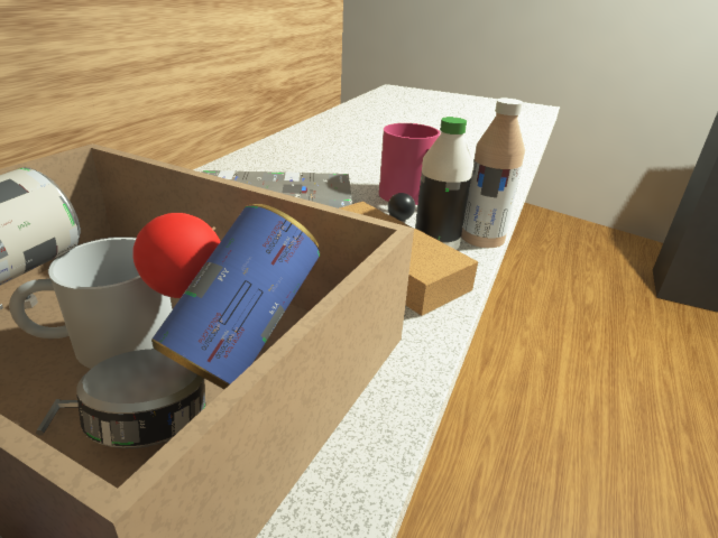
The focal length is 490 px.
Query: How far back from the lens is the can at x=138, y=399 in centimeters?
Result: 32.7 centimetres.
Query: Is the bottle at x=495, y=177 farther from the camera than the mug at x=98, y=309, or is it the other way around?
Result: The bottle.
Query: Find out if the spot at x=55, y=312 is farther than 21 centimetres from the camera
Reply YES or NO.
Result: YES.
